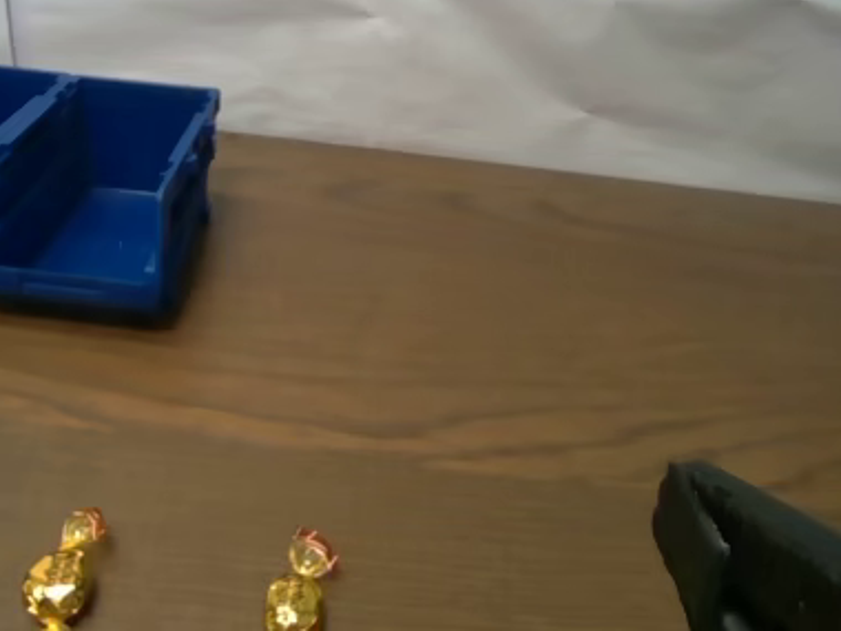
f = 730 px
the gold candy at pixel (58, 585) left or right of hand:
Left
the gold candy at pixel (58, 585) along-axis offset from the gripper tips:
8.5 cm
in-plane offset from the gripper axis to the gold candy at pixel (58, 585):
Left by 9.4 cm, down by 14.6 cm
